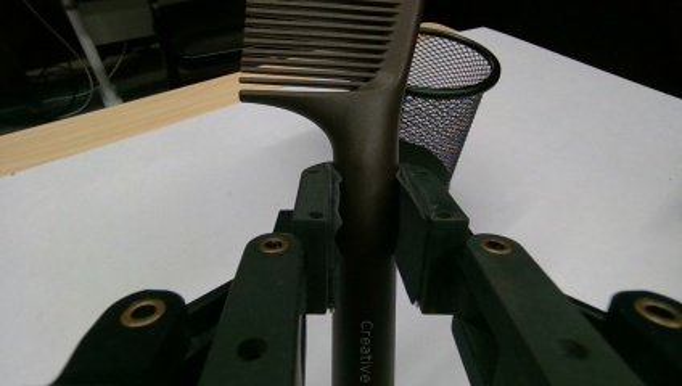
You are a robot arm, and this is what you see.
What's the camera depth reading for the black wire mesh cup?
Around 244 mm.

